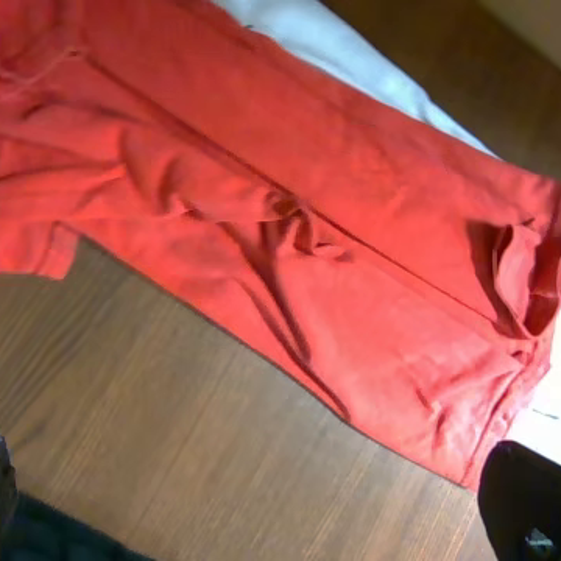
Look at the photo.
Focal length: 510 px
[INFO] the red garment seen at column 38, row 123 forward offset from the fingertips along the approach axis (cm): 21.2
[INFO] lateral move to align with the red garment (cm): 11.5 to the left
[INFO] the red garment vertical offset from gripper line, gripper frame (cm): 3.4 up
